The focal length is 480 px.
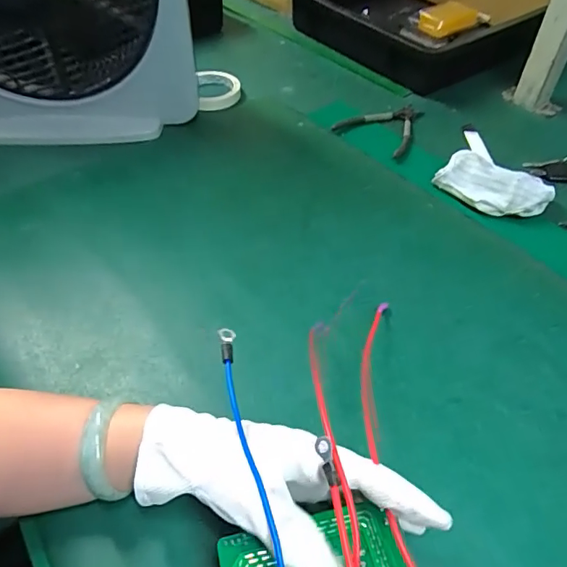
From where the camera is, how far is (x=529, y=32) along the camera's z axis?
0.72 meters

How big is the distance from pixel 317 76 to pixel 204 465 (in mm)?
656

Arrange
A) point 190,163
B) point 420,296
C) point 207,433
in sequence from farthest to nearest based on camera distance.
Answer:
point 190,163 > point 420,296 > point 207,433

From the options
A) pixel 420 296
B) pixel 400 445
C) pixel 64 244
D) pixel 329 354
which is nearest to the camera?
pixel 400 445

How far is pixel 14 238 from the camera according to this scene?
537mm

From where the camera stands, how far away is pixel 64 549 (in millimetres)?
323

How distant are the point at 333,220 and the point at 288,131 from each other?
0.646 ft

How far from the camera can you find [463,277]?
0.50m

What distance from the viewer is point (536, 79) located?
27.87 inches

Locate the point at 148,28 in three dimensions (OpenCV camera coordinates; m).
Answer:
(-0.165, -0.312, 0.585)

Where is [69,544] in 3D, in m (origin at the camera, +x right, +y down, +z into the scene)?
(-0.145, 0.178, 0.325)

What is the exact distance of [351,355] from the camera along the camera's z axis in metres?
0.43

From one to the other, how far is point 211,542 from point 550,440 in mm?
278

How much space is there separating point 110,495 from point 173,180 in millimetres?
387

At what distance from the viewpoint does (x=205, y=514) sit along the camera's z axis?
34.1 cm

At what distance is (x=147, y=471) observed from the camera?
298 mm

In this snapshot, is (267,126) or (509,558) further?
(267,126)

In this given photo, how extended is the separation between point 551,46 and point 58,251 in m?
0.71

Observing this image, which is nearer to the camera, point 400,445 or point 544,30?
point 400,445

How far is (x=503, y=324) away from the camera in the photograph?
1.526 ft

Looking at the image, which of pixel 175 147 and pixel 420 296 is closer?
pixel 420 296

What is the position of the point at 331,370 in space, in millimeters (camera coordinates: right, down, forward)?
(43, 78, 429)

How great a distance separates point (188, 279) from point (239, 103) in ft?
1.16
